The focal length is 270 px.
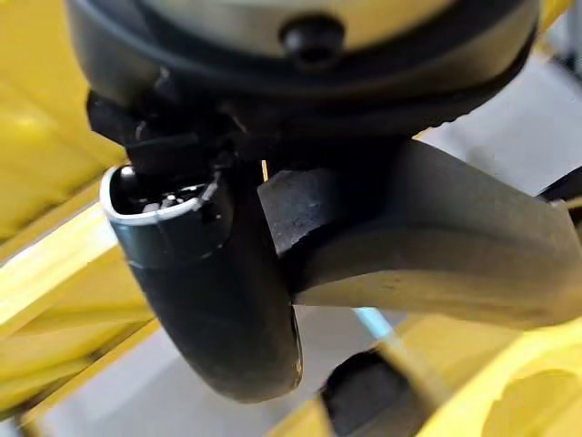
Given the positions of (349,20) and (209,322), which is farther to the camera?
(209,322)

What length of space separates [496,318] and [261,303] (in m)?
0.112

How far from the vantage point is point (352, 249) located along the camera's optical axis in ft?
0.272

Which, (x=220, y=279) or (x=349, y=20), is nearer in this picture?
(x=349, y=20)

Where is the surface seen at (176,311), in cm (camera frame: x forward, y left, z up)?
(6.4, 2.6, -1.9)

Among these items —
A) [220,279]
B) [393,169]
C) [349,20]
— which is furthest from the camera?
[393,169]

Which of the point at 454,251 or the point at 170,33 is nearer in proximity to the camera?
the point at 170,33

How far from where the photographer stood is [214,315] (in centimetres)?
6.6

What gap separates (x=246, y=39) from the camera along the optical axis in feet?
0.142

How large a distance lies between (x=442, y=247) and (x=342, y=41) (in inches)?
2.65

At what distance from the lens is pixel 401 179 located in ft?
0.272

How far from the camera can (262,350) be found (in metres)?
0.075

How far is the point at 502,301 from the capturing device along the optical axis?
0.359ft

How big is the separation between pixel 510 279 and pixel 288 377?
0.086 m

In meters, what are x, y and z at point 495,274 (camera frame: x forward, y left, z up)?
(0.096, -0.071, -0.016)

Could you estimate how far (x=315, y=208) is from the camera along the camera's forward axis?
0.279 feet

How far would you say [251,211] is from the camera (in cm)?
6.7

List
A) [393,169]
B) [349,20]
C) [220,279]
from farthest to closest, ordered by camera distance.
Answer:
[393,169]
[220,279]
[349,20]

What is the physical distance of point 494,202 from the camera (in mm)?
93

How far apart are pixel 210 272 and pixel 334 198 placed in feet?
0.141

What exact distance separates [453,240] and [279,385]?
0.070m

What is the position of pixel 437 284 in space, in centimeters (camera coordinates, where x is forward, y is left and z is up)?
(9.5, -5.1, -1.9)
